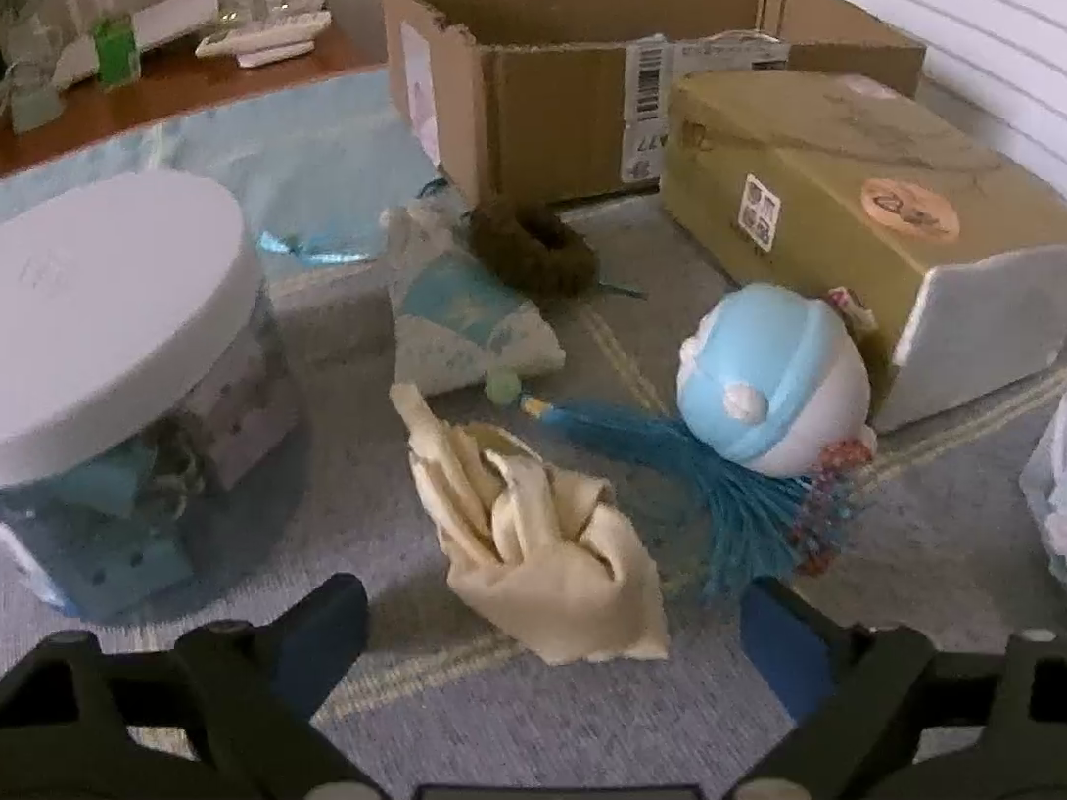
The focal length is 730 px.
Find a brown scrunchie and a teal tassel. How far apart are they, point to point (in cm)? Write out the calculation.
Brown scrunchie: at (533, 247), depth ≈ 21.3 cm
Teal tassel: at (694, 487), depth ≈ 18.3 cm
Difference across the image ≈ 8.0 cm
Depth difference = 21.3 - 18.3 = 3.0 cm
Total distance = √(difference across the image² + depth difference²) = √(8.0² + 3.0²) = 8.5 cm
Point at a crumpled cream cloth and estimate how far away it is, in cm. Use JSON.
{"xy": [552, 541], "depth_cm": 14.3}
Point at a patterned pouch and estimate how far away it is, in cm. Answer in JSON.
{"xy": [469, 330], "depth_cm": 19.9}
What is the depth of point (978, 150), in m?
0.210
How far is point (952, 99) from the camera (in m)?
0.393
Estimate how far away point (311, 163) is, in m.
0.310
